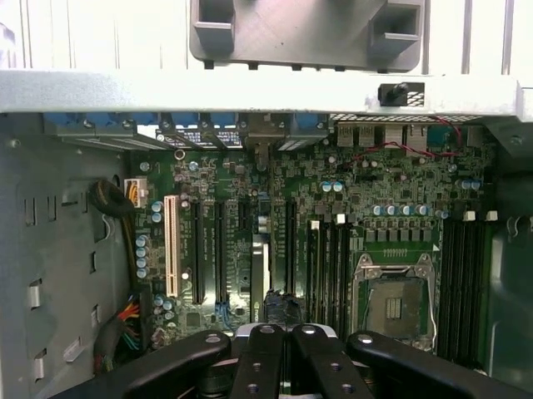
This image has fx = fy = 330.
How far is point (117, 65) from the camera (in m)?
0.294
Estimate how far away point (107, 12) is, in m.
0.290
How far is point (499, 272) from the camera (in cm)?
29.6
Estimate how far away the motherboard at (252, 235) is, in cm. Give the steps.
Real span ≈ 27.5 cm
Opposite edges: (137, 234), (444, 237)
Apparent span = √((444 − 137)² + (237 − 234)²) = 307 px
Depth = focal length × real span ÷ apparent span = 330 × 27.5 ÷ 307 = 29.6 cm
